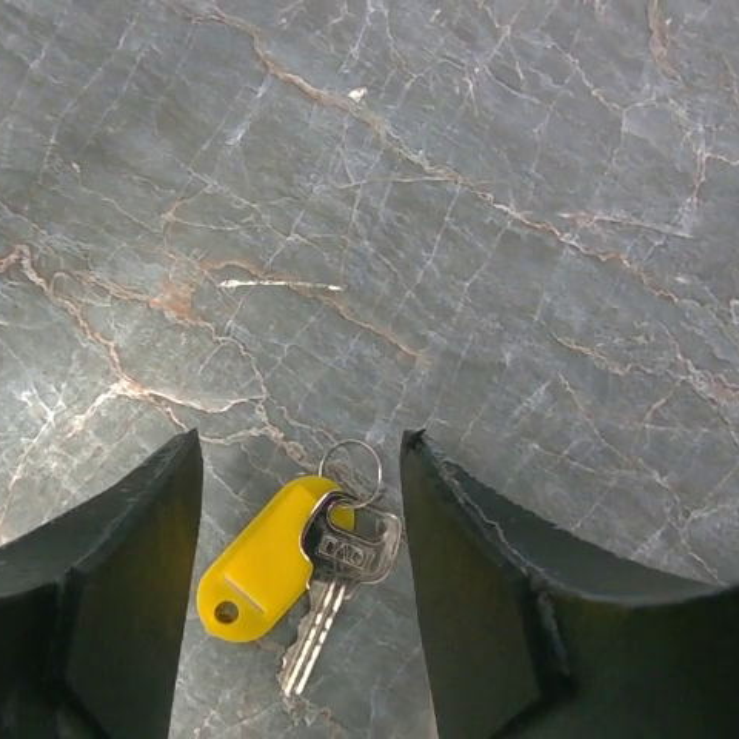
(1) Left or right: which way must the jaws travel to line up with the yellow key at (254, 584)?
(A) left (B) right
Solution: A
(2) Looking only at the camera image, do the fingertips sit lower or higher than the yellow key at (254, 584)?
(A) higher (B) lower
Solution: A
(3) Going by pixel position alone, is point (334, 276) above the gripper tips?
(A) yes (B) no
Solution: A
